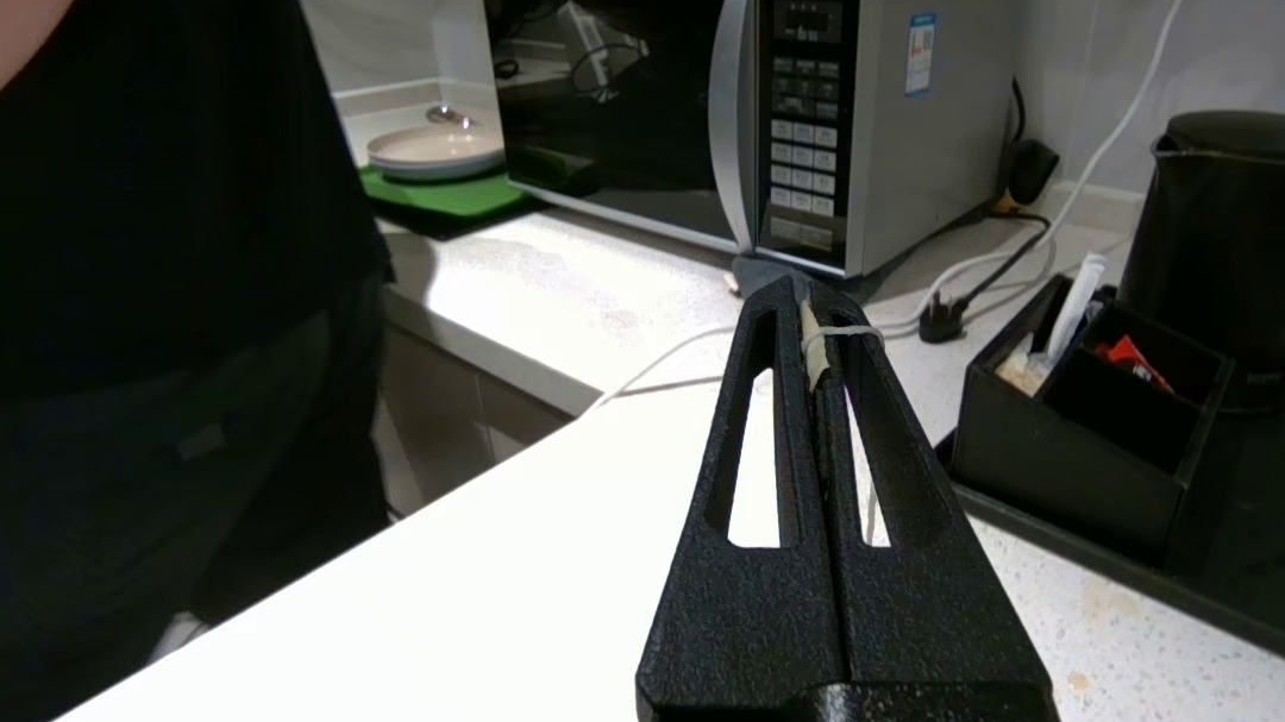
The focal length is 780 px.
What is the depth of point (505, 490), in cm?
47.8
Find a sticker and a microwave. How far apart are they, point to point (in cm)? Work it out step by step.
Sticker: pixel (920, 30), depth: about 63.7 cm
Microwave: pixel (751, 95), depth: about 64.8 cm
Offset across the image: about 14.9 cm
Depth offset = 64.8 - 63.7 = 1.1 cm
Distance = sqrt(offset across the image^2 + depth offset^2) = sqrt(14.9^2 + 1.1^2) = 14.9 cm
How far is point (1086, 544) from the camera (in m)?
0.41
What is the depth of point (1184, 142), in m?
0.50
